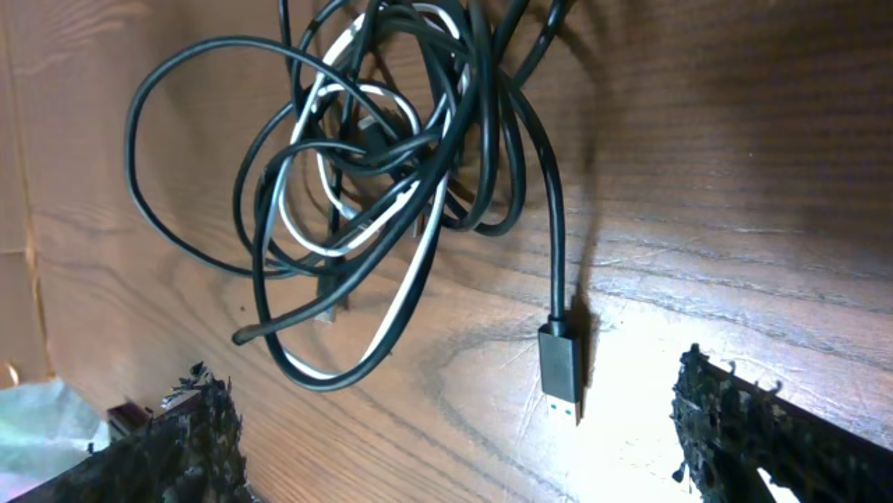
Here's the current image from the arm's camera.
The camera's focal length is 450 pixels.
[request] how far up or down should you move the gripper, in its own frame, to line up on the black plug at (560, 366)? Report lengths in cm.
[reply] down 3.9 cm
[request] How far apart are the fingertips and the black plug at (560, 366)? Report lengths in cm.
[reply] 8.6 cm
